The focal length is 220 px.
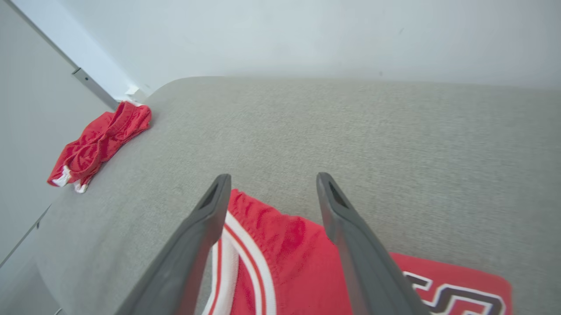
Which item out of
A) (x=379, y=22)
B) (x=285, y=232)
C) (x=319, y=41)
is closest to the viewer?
(x=285, y=232)

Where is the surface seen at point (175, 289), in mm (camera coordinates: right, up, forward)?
(-29, -32, 59)

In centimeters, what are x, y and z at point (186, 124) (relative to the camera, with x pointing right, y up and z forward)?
(-17.2, 9.0, 39.0)

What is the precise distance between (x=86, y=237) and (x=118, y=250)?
9.1cm

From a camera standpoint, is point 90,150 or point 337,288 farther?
point 90,150

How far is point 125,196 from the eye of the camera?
13.16 inches

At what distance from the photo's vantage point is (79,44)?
0.844 m

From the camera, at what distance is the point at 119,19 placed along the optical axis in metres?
0.693

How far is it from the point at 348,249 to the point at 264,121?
277 mm

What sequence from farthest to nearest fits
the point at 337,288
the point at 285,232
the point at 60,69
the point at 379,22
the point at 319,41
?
the point at 60,69, the point at 319,41, the point at 379,22, the point at 285,232, the point at 337,288

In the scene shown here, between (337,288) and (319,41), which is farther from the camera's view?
(319,41)

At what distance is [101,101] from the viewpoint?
951 millimetres

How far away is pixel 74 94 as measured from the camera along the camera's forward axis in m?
0.869

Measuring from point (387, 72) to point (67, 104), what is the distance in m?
1.182

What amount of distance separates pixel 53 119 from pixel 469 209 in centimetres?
128.5

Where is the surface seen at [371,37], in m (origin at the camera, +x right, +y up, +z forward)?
(0.179, 0.271, 0.423)

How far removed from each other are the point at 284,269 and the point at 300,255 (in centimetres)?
1.7

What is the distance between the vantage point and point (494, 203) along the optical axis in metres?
0.179

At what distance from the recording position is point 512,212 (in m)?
0.171

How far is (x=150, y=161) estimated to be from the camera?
0.359 m

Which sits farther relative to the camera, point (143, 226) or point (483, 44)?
point (483, 44)

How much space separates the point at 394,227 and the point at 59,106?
48.50 inches

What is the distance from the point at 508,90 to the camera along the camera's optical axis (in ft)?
0.819
